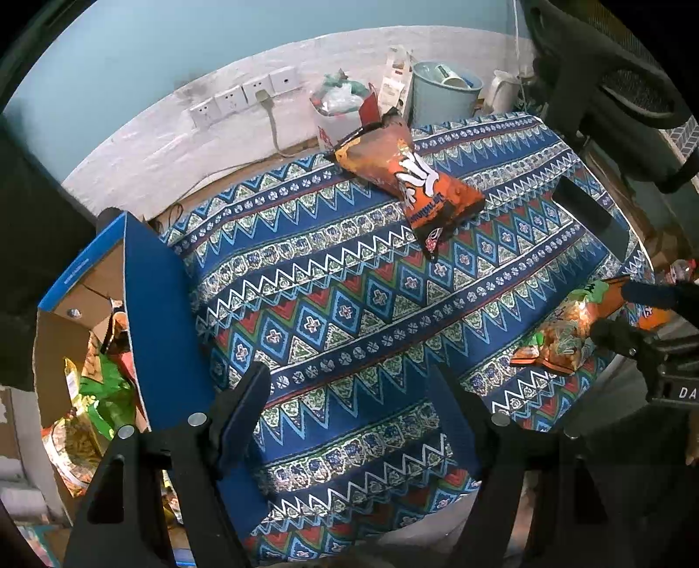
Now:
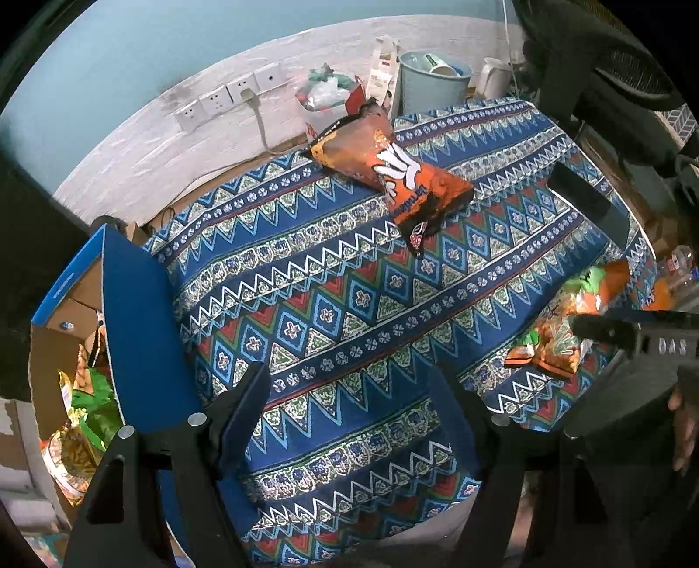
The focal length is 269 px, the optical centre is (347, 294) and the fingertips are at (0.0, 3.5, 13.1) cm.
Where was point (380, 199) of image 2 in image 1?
[396, 204]
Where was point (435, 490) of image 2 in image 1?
[446, 480]
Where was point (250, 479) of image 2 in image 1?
[262, 471]
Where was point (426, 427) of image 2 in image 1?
[437, 420]
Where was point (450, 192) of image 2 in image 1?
[464, 201]
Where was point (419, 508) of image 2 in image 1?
[430, 499]
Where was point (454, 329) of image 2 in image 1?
[464, 329]
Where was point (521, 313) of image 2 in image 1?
[526, 316]
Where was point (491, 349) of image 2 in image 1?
[498, 349]
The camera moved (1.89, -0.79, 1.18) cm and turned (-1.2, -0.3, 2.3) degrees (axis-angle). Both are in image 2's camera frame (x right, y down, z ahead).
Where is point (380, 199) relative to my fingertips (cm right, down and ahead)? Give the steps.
In image 1: (396, 204)
Lens distortion: too large to triangulate
Estimated depth ≈ 28.7 cm
Right of the camera ≈ 3.6 cm
Down from the camera ≈ -10.6 cm
From the fingertips = (right, down, depth) - fingertips = (3.6, -10.6, 28.7) - (0.0, 3.5, 13.1) = (3.6, -14.1, 15.6) cm
Between the fingers? no
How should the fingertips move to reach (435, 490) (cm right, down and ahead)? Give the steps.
In image 1: (446, 480)
Lens distortion: too large to triangulate
Estimated depth ≈ 16.2 cm
Right of the camera ≈ 6.9 cm
Down from the camera ≈ 15.5 cm
From the fingertips = (right, down, depth) - fingertips = (6.9, 15.5, 16.2) - (0.0, 3.5, 13.1) = (6.9, 12.0, 3.1) cm
Between the fingers? no
